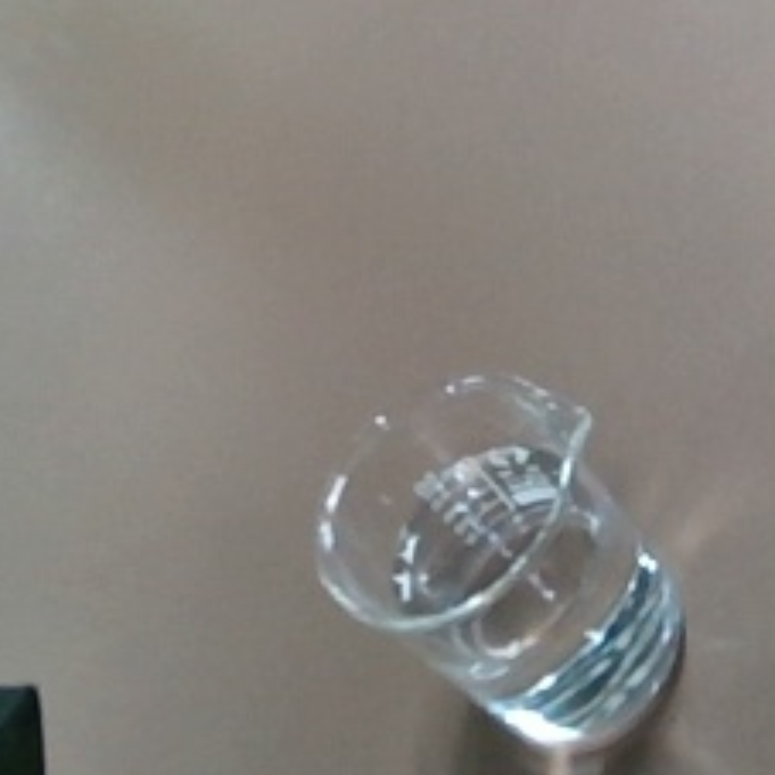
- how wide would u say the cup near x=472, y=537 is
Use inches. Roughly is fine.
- 2 in
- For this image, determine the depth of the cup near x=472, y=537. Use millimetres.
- 257 mm
